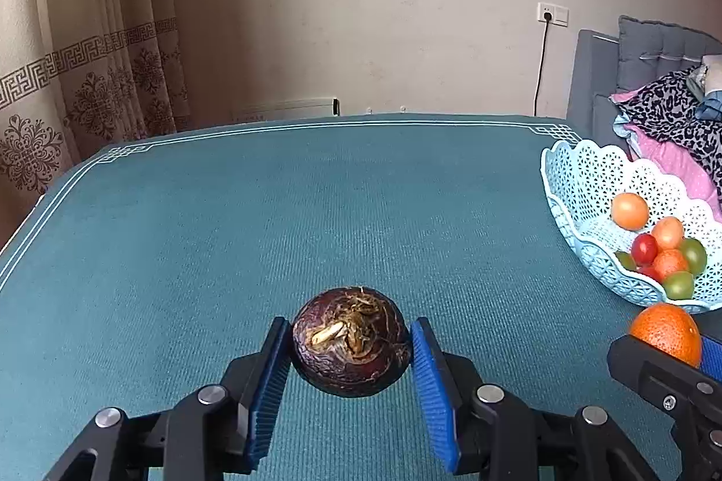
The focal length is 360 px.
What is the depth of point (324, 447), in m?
0.159
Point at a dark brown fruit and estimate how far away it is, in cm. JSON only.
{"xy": [349, 349], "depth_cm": 10.6}
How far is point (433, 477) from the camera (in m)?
0.144
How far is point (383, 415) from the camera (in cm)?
17.3
